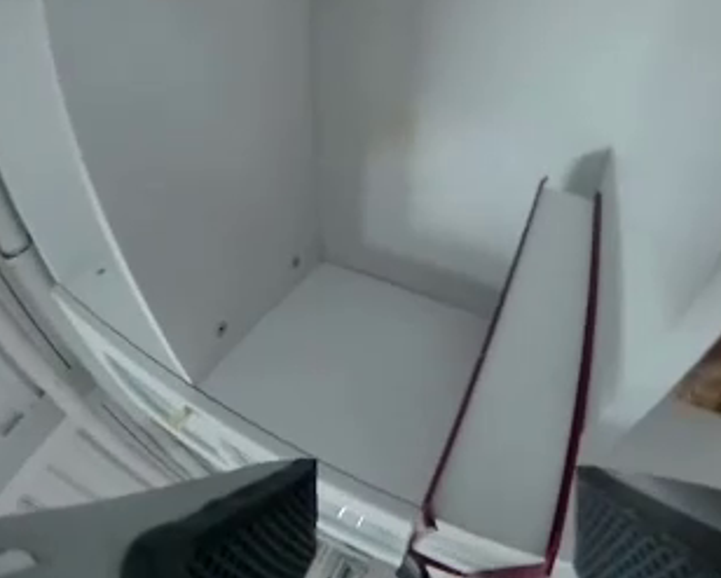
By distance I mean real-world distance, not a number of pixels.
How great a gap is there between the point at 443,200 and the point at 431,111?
91 millimetres

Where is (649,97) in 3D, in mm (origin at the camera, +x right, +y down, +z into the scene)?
(216, -154, 196)

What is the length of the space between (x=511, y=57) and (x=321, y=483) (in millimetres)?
390

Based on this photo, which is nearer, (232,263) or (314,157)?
(232,263)

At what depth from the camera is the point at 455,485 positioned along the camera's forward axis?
118 mm

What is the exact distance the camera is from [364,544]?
43.9cm

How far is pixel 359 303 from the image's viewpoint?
0.441 m

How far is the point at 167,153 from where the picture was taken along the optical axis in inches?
9.71

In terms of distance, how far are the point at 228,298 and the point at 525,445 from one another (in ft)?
1.037

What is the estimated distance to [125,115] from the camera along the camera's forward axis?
0.680ft

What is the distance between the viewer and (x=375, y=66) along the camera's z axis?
30.4 cm

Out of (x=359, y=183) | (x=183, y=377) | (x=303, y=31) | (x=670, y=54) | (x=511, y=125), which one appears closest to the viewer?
(x=670, y=54)

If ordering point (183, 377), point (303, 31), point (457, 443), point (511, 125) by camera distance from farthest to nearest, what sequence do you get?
point (183, 377) > point (303, 31) > point (511, 125) > point (457, 443)

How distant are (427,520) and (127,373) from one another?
1.912 feet

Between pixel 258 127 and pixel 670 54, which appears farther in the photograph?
pixel 258 127

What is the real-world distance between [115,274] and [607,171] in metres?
0.618

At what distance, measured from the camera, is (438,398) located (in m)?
0.338

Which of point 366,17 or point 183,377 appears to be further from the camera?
point 183,377

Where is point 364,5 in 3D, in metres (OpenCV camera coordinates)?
(-0.007, -0.255, 0.273)

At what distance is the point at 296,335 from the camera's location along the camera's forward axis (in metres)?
0.402

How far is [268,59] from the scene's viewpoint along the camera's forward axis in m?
0.289

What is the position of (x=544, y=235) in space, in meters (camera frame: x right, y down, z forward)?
(0.118, -0.036, 0.207)

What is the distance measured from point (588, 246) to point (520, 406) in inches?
5.12
